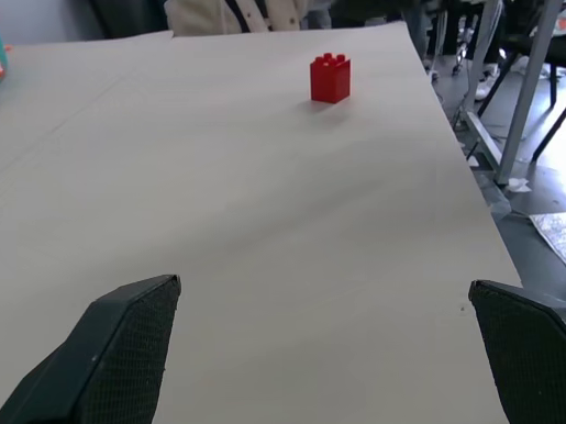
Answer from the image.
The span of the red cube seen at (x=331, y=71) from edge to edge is 0.04 m.
